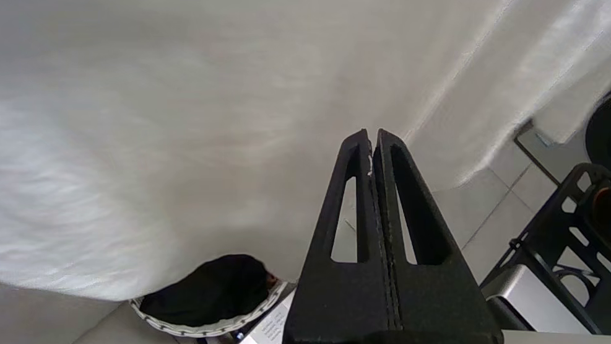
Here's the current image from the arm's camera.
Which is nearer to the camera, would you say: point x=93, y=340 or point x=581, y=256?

point x=581, y=256

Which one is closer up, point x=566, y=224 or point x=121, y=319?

point x=566, y=224

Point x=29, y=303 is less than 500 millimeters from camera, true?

no

